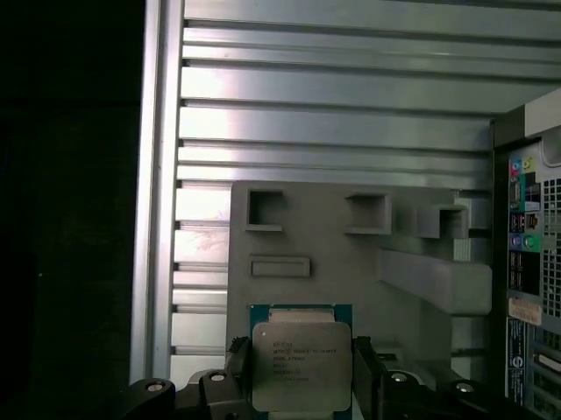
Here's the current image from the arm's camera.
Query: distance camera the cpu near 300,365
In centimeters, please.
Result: roughly 15 centimeters
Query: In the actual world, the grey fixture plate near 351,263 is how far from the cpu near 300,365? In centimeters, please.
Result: roughly 20 centimeters
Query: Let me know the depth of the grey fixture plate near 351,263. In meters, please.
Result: roughly 0.33 meters
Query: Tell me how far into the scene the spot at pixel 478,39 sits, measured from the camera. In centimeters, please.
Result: roughly 35 centimeters
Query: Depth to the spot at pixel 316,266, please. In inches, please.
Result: roughly 13 inches
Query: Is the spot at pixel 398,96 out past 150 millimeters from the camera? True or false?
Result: true
